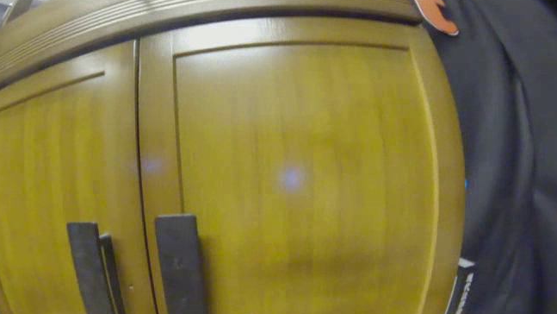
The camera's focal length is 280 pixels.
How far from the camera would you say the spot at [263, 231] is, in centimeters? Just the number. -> 20.2
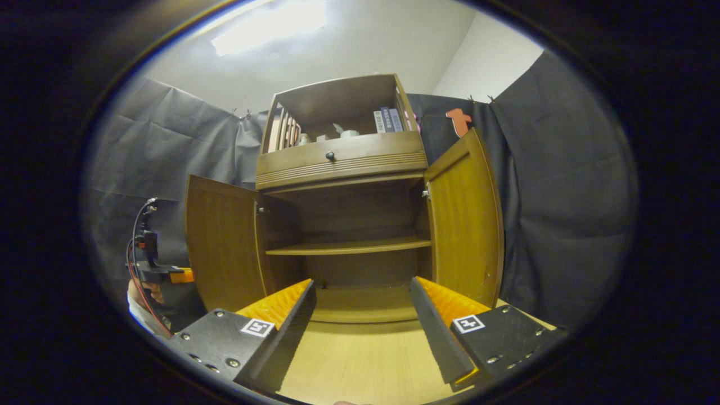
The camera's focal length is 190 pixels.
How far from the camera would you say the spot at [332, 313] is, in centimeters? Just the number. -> 55.3
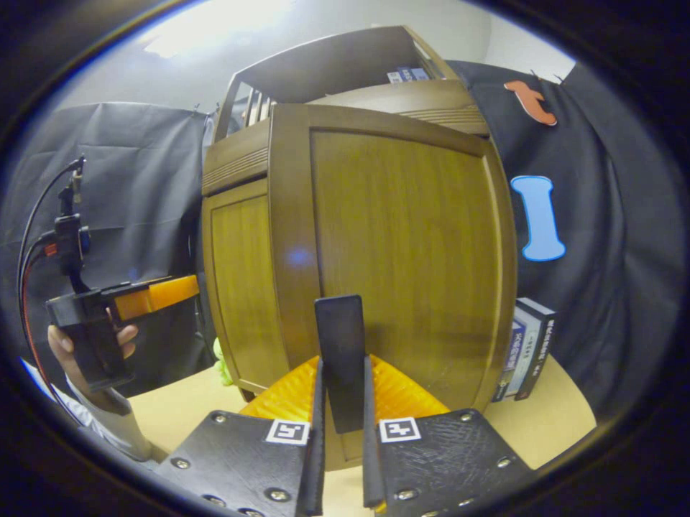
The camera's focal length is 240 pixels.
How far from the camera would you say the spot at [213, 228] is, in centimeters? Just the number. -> 40.1
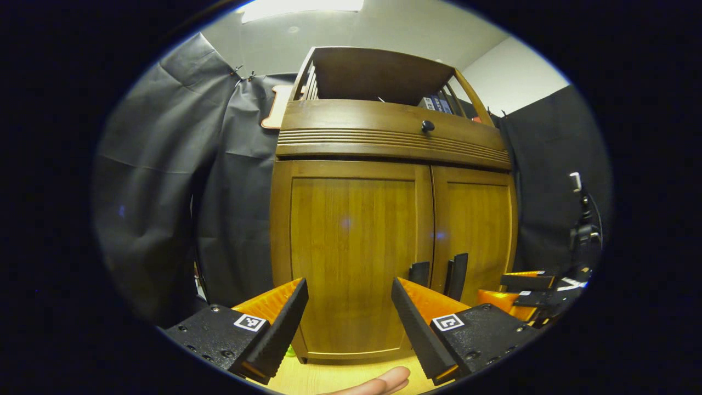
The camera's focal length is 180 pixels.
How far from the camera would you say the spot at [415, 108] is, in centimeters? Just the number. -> 29.5
